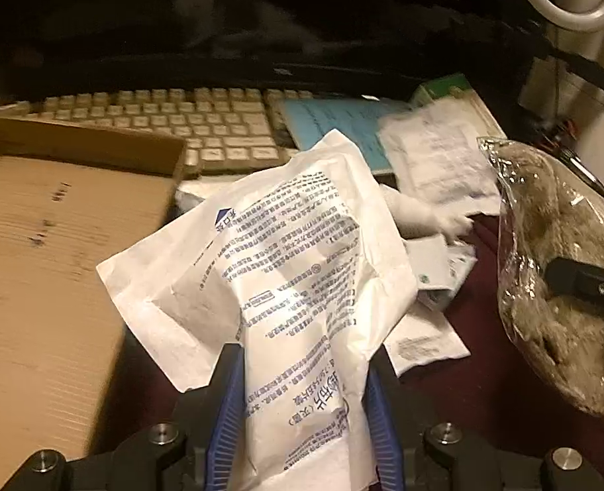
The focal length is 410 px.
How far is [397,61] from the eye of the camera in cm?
46.5

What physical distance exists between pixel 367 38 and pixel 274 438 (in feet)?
1.482

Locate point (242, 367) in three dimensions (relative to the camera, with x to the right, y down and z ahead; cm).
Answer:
(-1.7, 3.4, 10.9)

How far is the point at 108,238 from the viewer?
271 mm

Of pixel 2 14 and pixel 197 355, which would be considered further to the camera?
pixel 2 14

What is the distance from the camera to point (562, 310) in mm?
184

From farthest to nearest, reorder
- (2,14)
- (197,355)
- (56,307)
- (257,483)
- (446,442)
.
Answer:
1. (2,14)
2. (56,307)
3. (197,355)
4. (257,483)
5. (446,442)

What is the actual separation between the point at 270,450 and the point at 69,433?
0.459 feet

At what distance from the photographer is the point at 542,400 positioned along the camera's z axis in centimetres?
24.5

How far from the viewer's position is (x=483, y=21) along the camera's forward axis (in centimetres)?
37.7

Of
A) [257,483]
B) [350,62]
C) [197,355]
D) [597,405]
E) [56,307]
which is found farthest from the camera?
[350,62]

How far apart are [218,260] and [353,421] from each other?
6.5 centimetres

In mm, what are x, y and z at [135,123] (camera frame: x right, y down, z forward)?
(-168, -123, 375)

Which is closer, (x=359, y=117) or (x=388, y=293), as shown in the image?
(x=388, y=293)

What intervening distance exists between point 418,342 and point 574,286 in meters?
0.114

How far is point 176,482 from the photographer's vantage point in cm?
6.4

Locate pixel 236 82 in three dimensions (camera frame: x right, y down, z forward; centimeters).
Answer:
(-7.5, -18.8, 43.8)

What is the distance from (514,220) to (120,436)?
0.851 ft

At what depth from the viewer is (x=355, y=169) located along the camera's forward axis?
0.456ft

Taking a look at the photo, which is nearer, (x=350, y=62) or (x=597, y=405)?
(x=597, y=405)

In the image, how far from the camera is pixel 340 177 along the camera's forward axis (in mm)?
138

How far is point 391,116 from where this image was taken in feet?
1.386

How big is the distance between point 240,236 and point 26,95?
1.333 feet
